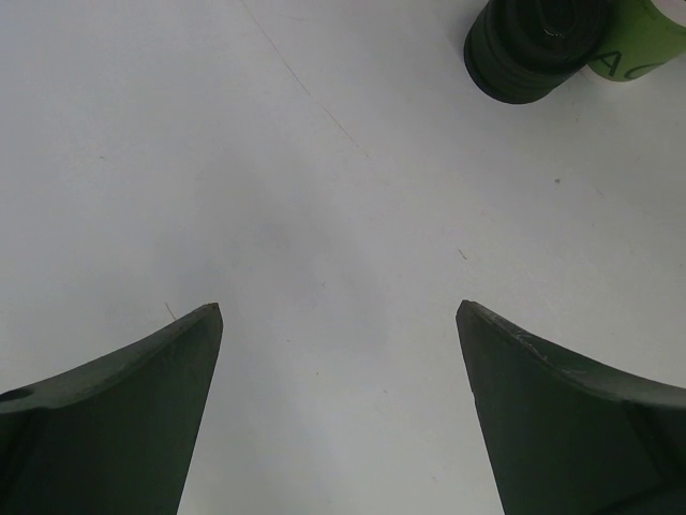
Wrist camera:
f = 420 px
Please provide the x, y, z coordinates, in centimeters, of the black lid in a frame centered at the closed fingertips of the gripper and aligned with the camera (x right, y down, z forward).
[13.1, -17.3, 14.9]

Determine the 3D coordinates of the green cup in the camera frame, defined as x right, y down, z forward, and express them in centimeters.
[20.3, -15.3, 28.1]

